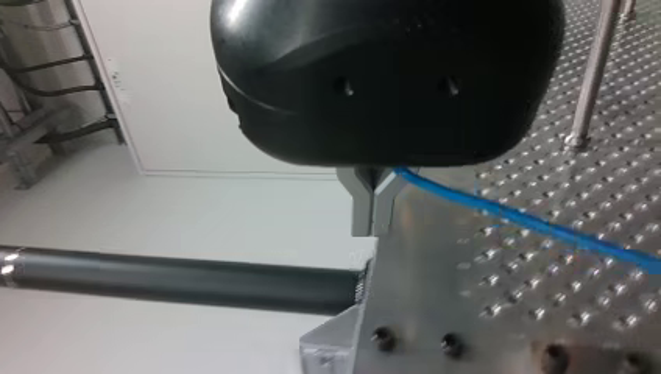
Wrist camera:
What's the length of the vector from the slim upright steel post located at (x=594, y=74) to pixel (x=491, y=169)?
3.6 in.

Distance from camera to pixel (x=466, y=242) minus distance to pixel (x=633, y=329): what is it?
2.3 in.

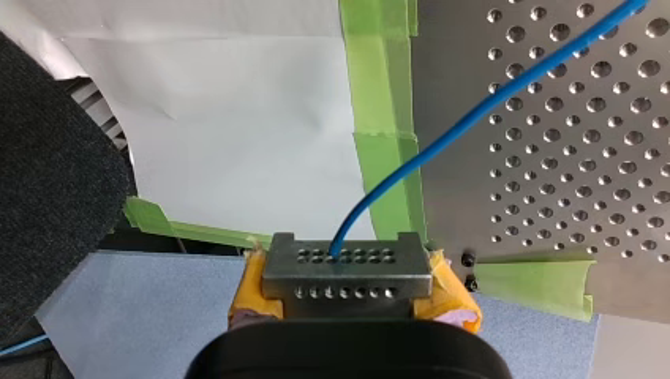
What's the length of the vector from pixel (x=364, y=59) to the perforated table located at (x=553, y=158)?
5.0 in.

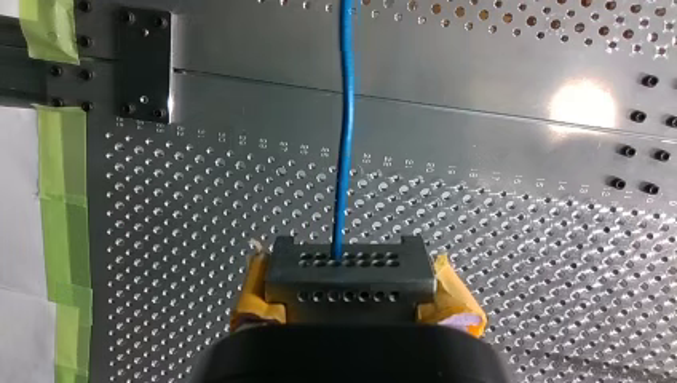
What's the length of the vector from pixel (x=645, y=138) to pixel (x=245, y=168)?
14.3 in.

